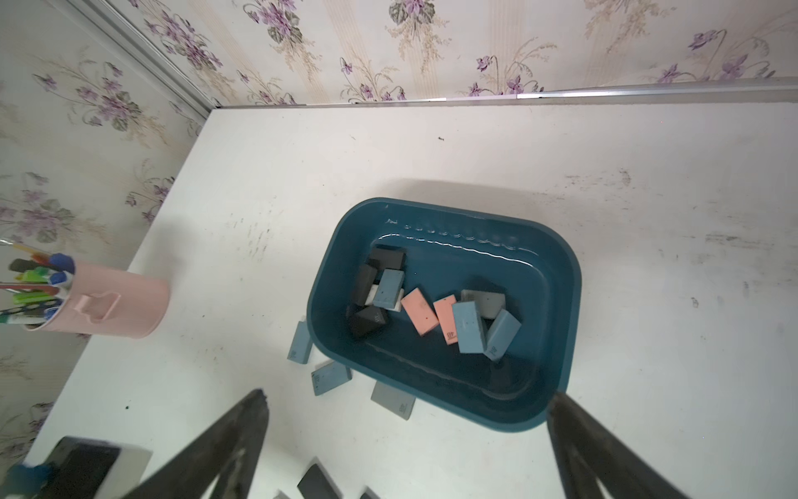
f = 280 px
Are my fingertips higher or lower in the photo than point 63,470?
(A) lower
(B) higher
B

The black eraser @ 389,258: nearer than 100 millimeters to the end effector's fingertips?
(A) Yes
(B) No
B

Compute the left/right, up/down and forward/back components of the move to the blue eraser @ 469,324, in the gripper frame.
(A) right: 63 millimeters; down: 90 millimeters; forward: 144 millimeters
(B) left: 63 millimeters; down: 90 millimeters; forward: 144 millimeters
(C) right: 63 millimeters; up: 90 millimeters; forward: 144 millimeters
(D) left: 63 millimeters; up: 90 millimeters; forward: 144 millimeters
A

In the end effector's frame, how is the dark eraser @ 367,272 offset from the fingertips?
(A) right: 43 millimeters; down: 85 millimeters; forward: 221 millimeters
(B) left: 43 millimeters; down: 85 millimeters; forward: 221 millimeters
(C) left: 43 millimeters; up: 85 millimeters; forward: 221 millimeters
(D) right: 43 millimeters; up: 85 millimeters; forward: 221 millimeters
B

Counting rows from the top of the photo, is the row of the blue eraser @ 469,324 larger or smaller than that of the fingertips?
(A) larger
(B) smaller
B

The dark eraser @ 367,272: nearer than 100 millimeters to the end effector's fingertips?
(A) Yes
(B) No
B

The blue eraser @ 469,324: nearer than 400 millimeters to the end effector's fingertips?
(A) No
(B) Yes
B

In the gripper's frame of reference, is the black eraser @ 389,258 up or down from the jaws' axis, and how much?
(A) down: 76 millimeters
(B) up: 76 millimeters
A

